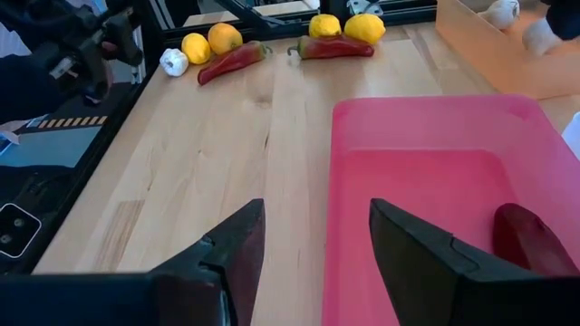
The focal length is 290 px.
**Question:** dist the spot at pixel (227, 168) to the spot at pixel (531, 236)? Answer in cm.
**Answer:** Approx. 29.4 cm.

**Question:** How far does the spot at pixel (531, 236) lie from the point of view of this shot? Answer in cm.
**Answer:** Approx. 22.2 cm.

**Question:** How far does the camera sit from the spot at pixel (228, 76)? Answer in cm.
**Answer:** Approx. 50.3 cm.

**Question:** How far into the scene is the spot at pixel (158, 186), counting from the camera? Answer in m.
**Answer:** Approx. 0.350 m.

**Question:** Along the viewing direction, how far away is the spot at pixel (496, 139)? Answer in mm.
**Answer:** Approx. 307 mm.

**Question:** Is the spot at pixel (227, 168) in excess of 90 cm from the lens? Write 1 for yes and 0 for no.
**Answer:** 0

